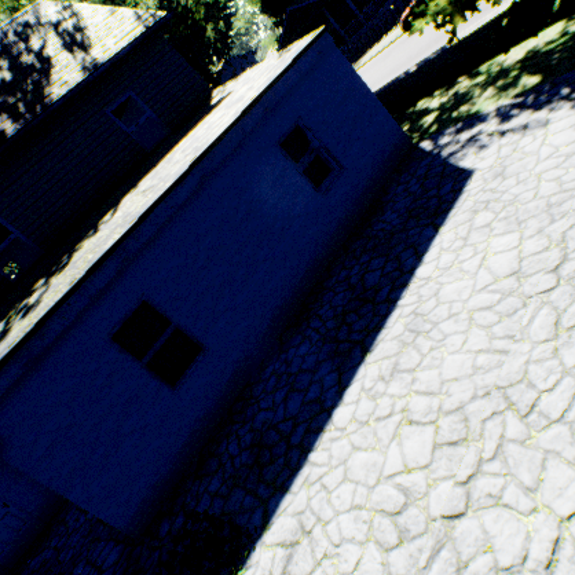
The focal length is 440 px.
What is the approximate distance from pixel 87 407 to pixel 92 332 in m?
1.18

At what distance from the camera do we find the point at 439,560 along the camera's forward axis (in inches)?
144

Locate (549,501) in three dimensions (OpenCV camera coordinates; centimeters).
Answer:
(195, 158, 336)

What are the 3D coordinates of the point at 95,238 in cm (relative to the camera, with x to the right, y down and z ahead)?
(-369, -96, 841)

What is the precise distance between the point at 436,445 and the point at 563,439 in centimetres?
115

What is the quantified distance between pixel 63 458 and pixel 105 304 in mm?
2403

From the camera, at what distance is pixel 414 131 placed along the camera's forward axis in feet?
37.6

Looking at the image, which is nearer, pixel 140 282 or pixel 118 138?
pixel 140 282

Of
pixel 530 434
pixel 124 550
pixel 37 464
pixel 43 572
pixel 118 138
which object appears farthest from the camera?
pixel 118 138

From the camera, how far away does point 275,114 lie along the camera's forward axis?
9.03m

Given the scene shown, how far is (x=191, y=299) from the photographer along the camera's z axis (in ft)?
26.1

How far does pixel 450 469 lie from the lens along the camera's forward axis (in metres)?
4.12

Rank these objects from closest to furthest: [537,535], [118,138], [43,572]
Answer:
1. [537,535]
2. [43,572]
3. [118,138]

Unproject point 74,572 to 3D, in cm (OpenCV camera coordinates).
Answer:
(-382, 510, 815)

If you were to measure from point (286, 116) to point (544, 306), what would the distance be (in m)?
6.53

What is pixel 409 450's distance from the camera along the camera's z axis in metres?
4.60

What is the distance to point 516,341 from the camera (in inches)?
179

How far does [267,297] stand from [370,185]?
12.5 feet

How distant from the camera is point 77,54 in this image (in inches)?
496

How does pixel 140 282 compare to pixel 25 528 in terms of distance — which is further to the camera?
pixel 25 528

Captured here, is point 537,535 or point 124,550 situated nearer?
point 537,535

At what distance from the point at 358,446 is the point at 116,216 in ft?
21.0

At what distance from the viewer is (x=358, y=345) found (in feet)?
21.5
